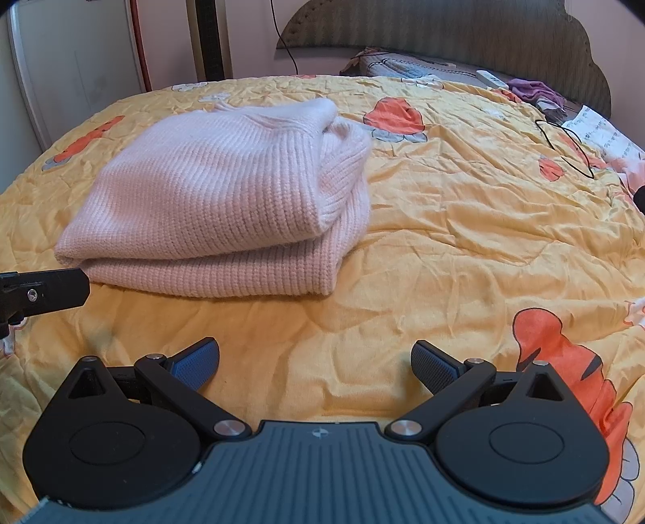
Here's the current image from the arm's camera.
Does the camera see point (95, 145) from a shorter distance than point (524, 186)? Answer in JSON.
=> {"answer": false}
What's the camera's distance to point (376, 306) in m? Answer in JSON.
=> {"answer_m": 0.185}
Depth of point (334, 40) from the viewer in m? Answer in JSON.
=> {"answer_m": 1.079}
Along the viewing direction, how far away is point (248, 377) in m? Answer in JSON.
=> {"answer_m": 0.147}
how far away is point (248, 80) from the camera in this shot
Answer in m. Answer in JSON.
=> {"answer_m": 0.607}
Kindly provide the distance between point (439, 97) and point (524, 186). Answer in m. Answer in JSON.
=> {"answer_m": 0.360}
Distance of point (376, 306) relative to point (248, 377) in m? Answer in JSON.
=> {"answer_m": 0.088}
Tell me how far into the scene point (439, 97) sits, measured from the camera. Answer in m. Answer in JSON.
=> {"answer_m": 0.518}
